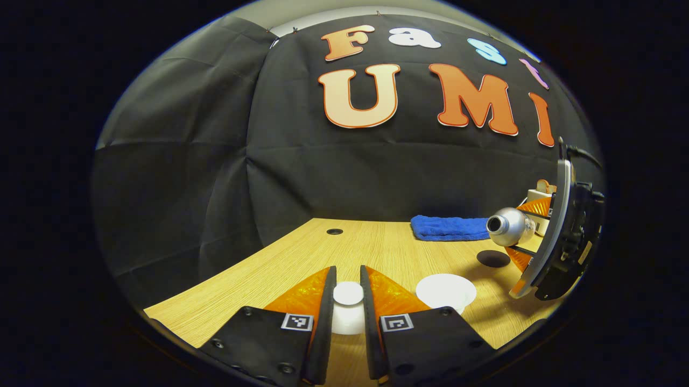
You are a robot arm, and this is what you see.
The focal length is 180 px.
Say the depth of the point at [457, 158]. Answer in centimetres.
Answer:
The camera is 50.6 cm from the point at [457, 158].
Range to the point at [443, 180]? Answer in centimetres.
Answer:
Approximately 54.9 cm.
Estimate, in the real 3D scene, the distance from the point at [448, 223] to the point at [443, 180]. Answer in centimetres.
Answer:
17.6 cm or so.
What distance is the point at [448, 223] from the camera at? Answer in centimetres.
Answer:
I'd estimate 51.1 cm.
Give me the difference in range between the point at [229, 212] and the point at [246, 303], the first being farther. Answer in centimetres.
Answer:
35.7 cm.
